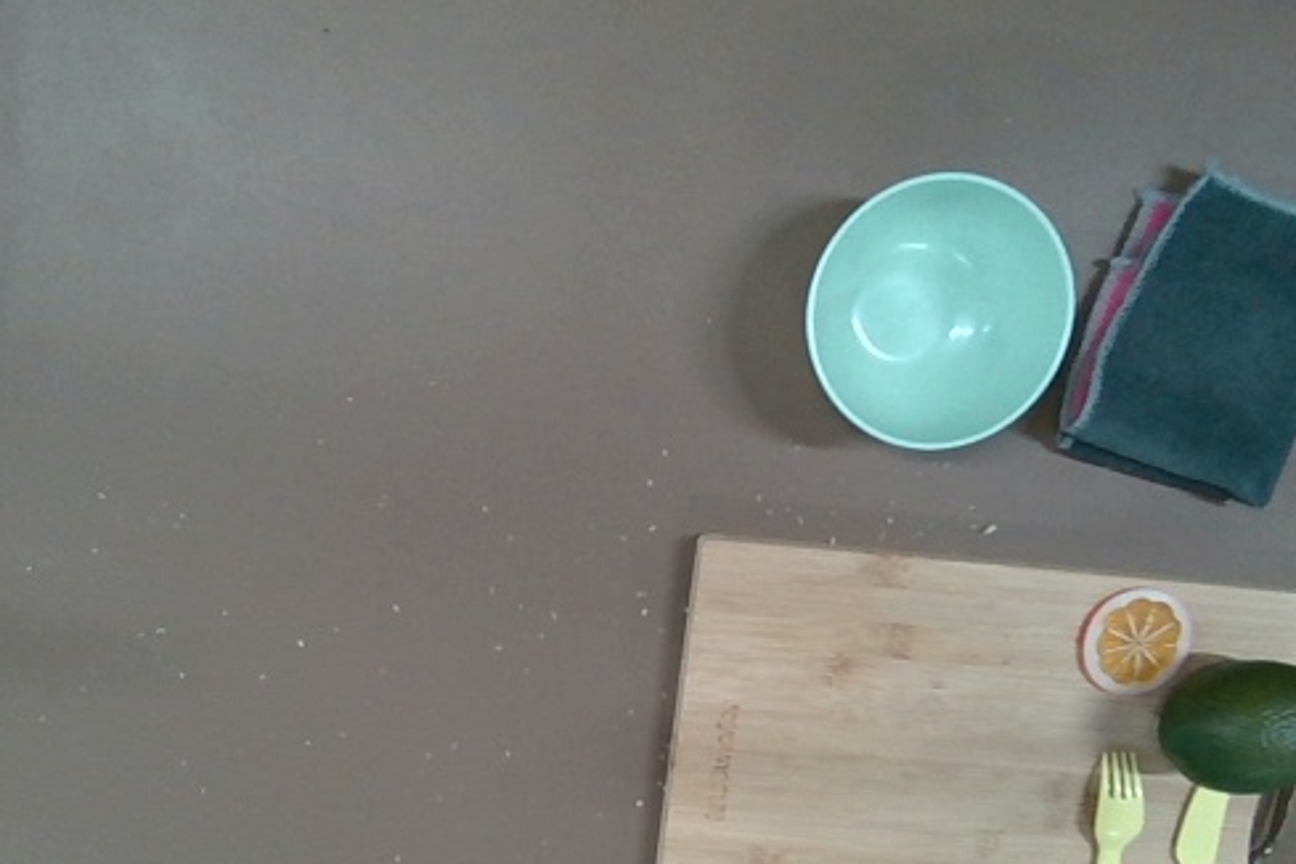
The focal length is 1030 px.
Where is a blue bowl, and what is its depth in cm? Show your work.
Position in the image: (939, 298)
Endpoints: (848, 219), (1032, 402)
Span in the image = sqrt((1032 - 848)^2 + (402 - 219)^2) = 260 px
Physical span: about 11.7 cm
Depth = focal length * physical span / span in the image = 1030 * 11.7 / 260 = 46.4 cm
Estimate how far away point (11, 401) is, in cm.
51.4
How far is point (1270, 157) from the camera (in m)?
0.487
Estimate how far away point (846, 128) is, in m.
0.483
